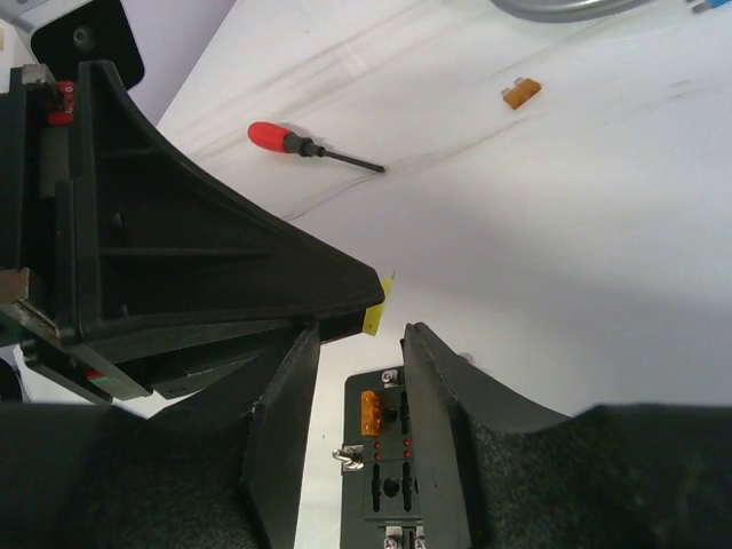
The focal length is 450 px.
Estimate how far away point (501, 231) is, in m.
0.236
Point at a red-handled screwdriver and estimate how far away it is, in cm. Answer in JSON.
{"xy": [268, 136], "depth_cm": 38.4}
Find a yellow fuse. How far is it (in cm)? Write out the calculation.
Location: (370, 399)
Endpoints: (371, 390), (371, 436)
Apparent span = 436 − 390 = 46 px
True span ≈ 2.0 cm
Distance from the camera = focal length × true span / apparent span = 450 × 2.0 / 46 = 19.6 cm
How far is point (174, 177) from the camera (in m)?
0.141
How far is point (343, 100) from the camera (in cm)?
37.6
